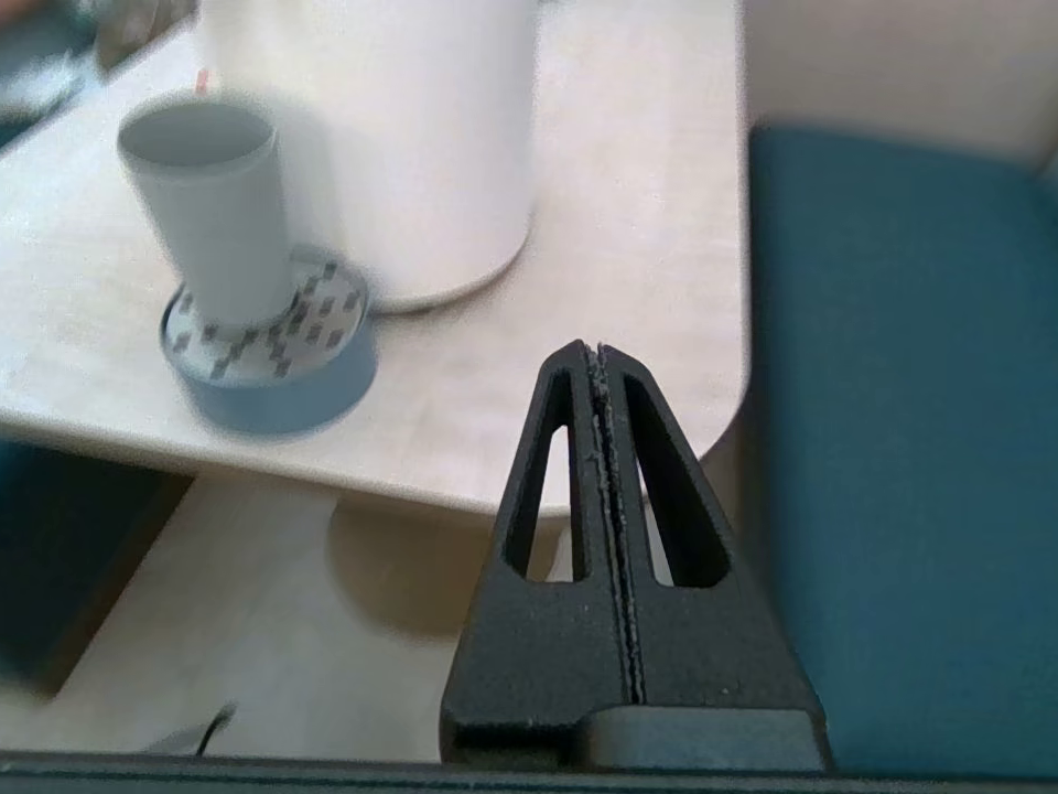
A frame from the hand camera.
To grasp the cup at 197,141, the gripper must open about 3 inches.
By my estimate, the cup at 197,141 is 15 inches from the camera.
